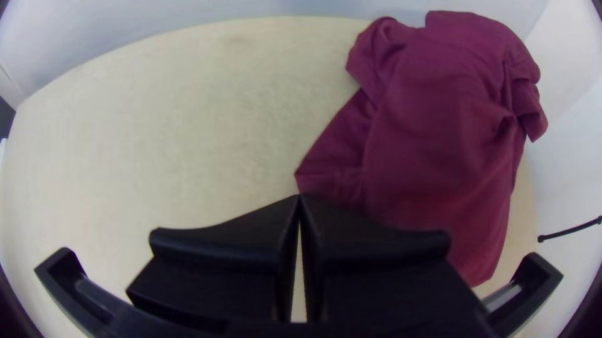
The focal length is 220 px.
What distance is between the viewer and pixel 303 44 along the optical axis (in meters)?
0.182

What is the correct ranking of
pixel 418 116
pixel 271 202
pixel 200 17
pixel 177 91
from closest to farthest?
pixel 418 116 < pixel 271 202 < pixel 177 91 < pixel 200 17

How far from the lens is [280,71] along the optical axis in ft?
0.551

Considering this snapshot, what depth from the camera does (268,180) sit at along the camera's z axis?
13.3cm

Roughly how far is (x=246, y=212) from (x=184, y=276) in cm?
9.4

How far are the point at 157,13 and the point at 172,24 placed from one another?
40 millimetres

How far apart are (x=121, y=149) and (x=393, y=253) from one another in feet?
0.662

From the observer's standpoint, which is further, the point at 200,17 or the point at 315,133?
the point at 200,17

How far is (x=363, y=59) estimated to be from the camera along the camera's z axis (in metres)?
0.140

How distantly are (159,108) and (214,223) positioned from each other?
10.9 cm

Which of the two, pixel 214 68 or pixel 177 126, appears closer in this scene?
pixel 177 126

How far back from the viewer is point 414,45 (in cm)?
12.0

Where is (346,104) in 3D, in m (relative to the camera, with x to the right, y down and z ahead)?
(0.032, -0.028, 0.151)

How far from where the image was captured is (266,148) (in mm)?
142

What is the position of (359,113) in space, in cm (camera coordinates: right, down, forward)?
(3.8, -2.0, 13.9)

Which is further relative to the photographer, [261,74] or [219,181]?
[261,74]

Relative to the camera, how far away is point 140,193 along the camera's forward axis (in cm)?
12.5

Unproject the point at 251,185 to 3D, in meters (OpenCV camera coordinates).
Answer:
(-0.032, 0.026, 0.131)

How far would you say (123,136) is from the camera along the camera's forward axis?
142 millimetres

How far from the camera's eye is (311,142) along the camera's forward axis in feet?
0.471

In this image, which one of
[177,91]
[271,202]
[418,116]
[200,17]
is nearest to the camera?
[418,116]

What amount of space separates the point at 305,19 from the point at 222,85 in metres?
0.115

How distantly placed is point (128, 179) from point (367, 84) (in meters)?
0.194
